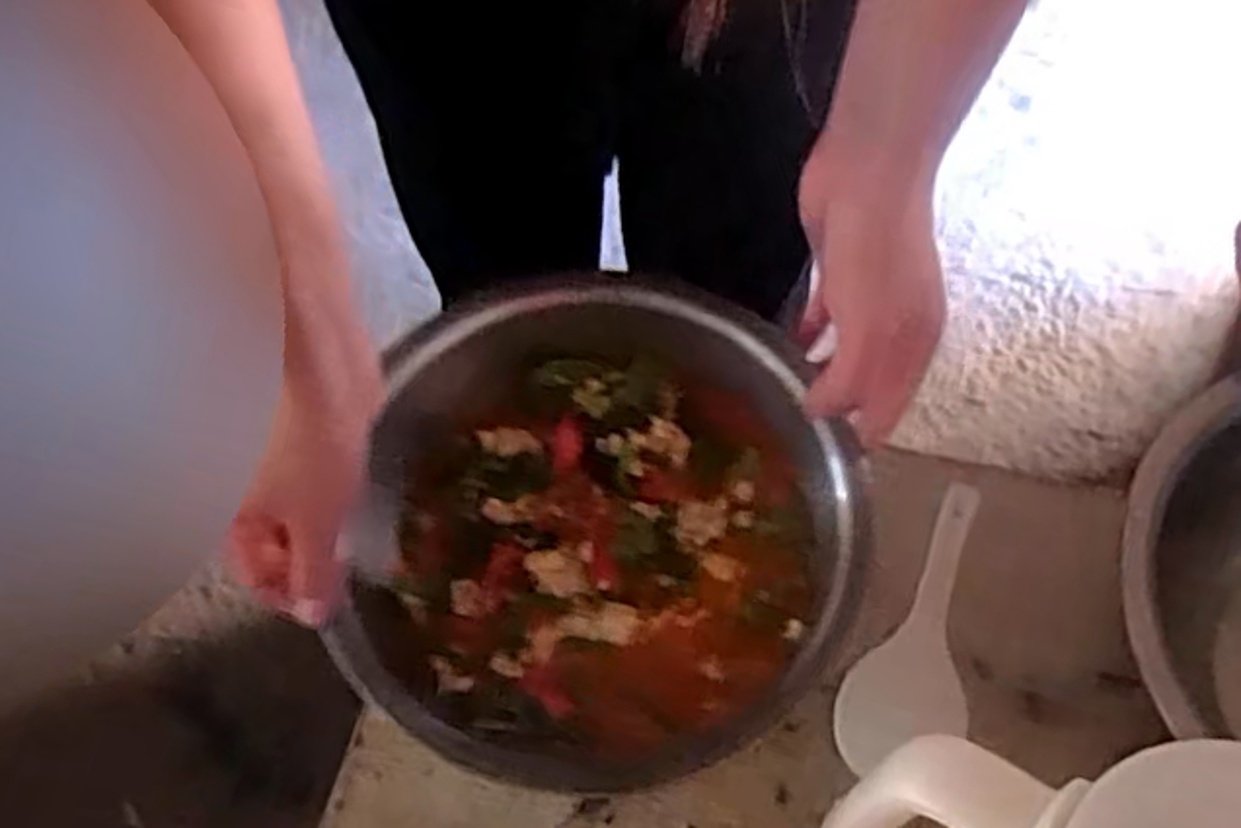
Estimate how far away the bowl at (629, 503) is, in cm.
54.9
